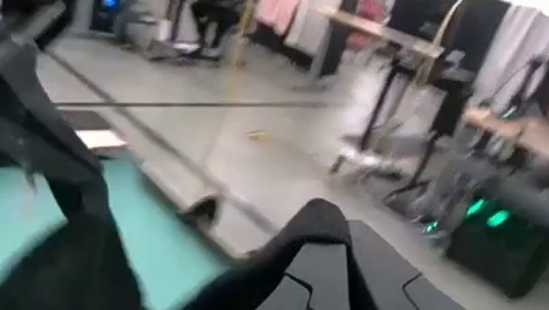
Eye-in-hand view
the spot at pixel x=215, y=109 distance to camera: 388.4 centimetres
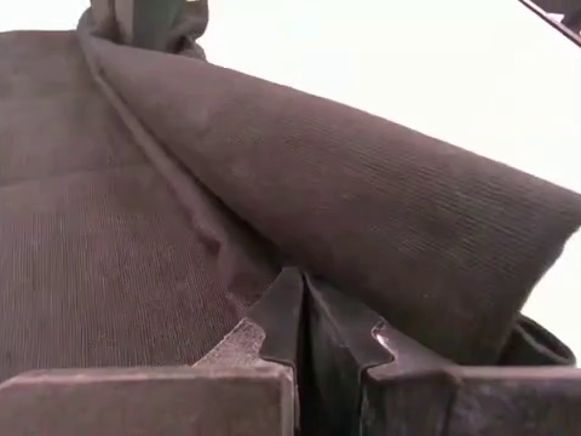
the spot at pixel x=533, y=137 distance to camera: 21.8 centimetres
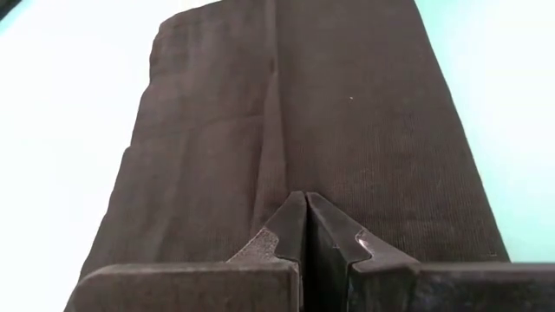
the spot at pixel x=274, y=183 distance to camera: 11.5 centimetres
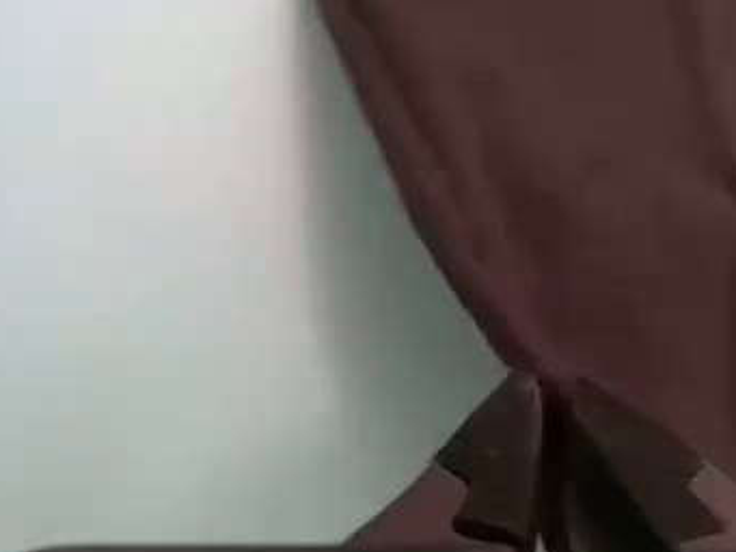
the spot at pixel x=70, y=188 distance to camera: 15.5 centimetres
